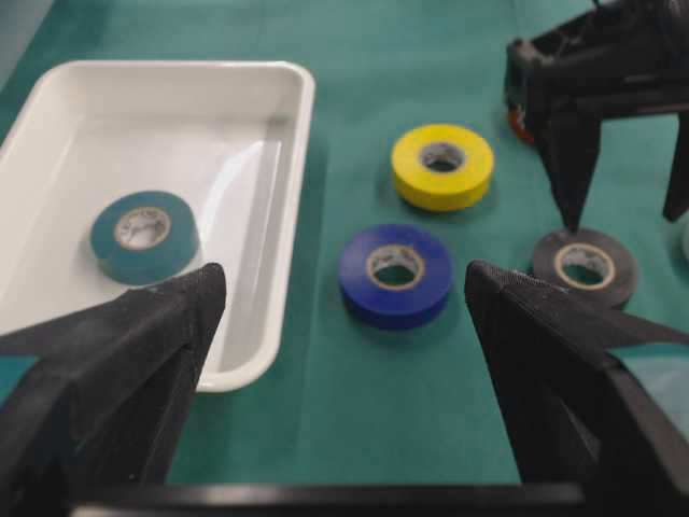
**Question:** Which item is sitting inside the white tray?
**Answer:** A teal roll of tape is in the white tray.

**Question:** Can you see whether point column 613, row 344 or the blue tape at pixel column 396, row 273 is farther from the camera? Reply in plain English.
**Answer:** When point column 613, row 344 and the blue tape at pixel column 396, row 273 are compared by camera distance, the farther is the blue tape at pixel column 396, row 273.

**Question:** When you look at this picture and think about how far things are from the camera, which would you say is nearer, point column 535, row 153 or point column 168, row 466? Reply in plain English.
**Answer:** Of point column 168, row 466 and point column 535, row 153, the one nearer the lens is point column 168, row 466.

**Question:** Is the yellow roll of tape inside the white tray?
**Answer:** No, the yellow roll is on the green surface outside the tray.

**Question:** Seen from the camera, which is farther off, point column 97, row 337 or the case at pixel column 290, row 215? Reply in plain English.
**Answer:** Depth comparison of point column 97, row 337 and the case at pixel column 290, row 215: the farther is the case at pixel column 290, row 215.

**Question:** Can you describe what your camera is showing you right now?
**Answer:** I see several rolls of coloured tape on a green surface, with a white tray on the left and black gripper parts at the edges of the view.

**Question:** What's the camera depth reading for point column 60, row 256, in centimeters? Roughly is fine. Reply in plain English.
**Answer:** In camera coordinates, point column 60, row 256 has a depth of 48 cm.

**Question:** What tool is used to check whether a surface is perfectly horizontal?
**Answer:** A spirit level

